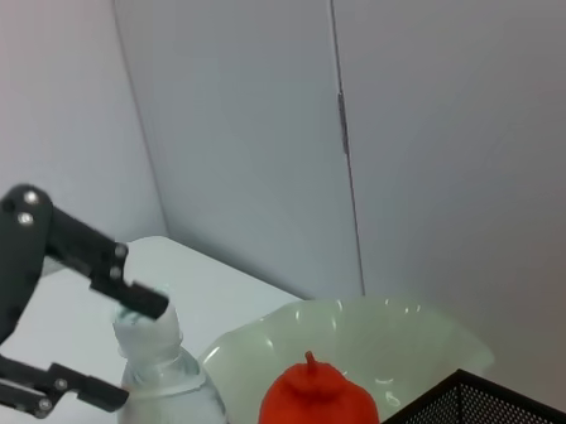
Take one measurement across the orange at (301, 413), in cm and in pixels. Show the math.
Actual span ≈ 8.1 cm
Edge pixels: (259, 413), (378, 413)
Span in the image = 378 - 259 = 119 px
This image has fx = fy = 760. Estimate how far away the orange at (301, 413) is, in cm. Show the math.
Distance from the camera = focal length × actual span / span in the image = 760 × 8.1 / 119 = 51.7 cm
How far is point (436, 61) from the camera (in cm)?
50.2
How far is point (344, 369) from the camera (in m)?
0.618
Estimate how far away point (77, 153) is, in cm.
90.3
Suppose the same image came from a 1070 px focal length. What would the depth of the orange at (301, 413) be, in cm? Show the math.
Distance from the camera = focal length × actual span / span in the image = 1070 × 8.1 / 119 = 72.8 cm
